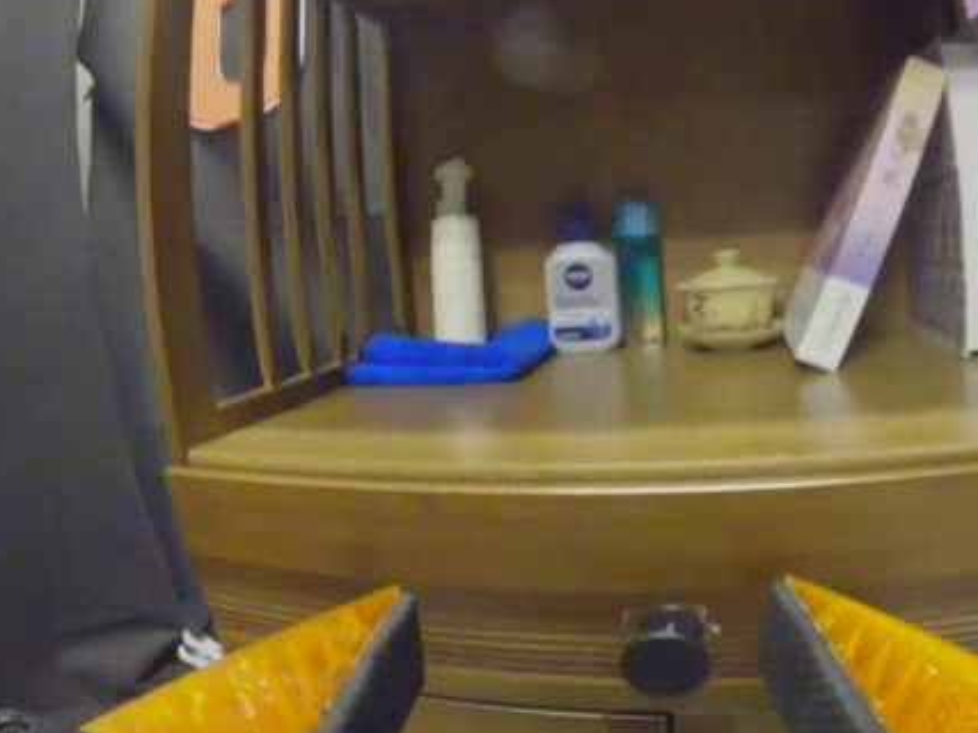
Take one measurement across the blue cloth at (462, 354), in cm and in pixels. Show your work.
Actual size ≈ 15.5 cm
Edge pixels: (352, 365), (551, 346)
Apparent size = √((551 − 352)² + (365 − 346)²) = 200 px
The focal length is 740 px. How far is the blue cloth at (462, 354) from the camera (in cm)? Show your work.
Distance = focal length × actual size ÷ apparent size = 740 × 15.5 ÷ 200 = 57.4 cm
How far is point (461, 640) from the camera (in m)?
0.319
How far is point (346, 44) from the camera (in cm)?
57.7
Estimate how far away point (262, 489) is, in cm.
33.5
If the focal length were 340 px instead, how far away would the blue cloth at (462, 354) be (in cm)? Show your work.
Distance = focal length × actual size ÷ apparent size = 340 × 15.5 ÷ 200 = 26.4 cm
